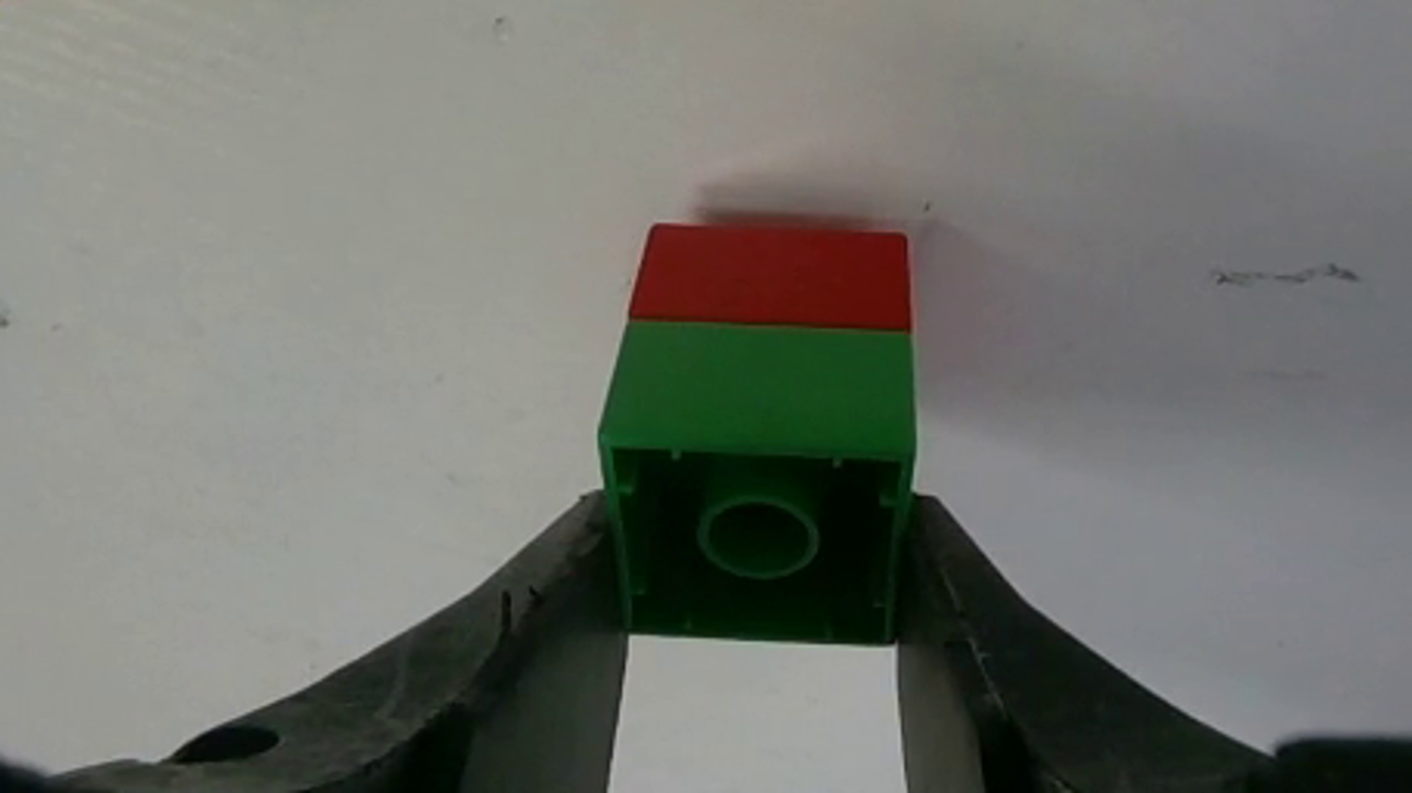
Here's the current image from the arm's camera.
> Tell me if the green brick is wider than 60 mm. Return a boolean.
False
